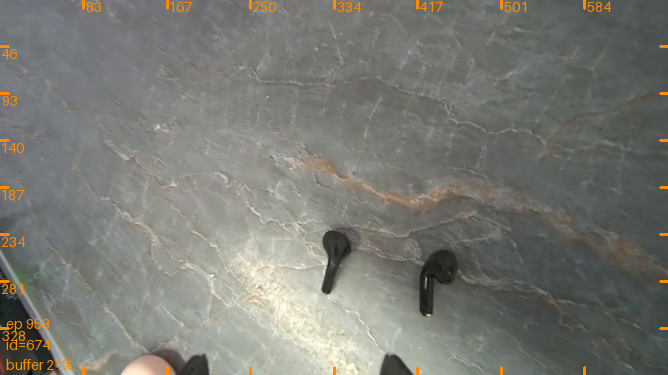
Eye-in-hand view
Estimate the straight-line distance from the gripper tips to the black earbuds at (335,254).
roughly 76mm
